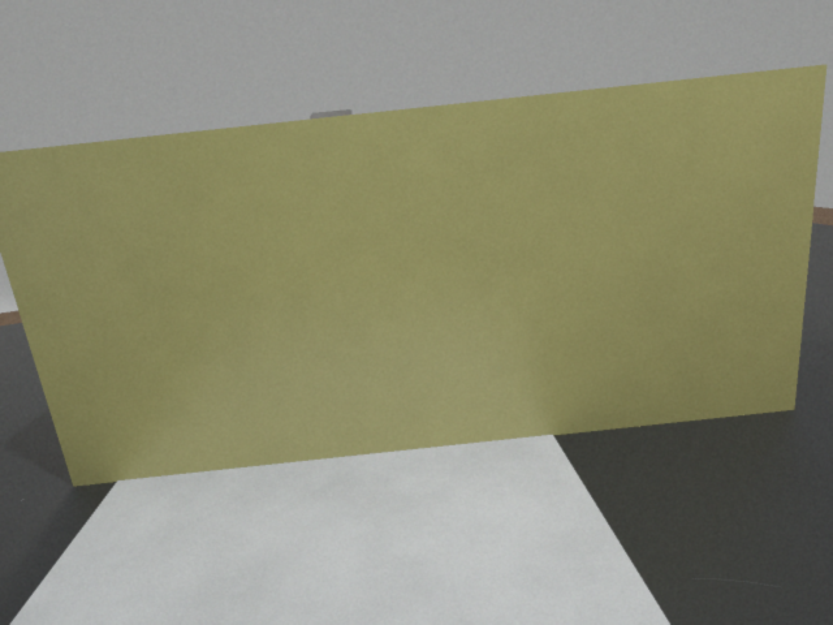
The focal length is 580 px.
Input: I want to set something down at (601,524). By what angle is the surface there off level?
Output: 3°
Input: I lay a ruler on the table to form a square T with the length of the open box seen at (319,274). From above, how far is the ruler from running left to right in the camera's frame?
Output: 90°
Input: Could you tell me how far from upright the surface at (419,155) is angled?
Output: 0°
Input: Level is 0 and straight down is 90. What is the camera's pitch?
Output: 17°
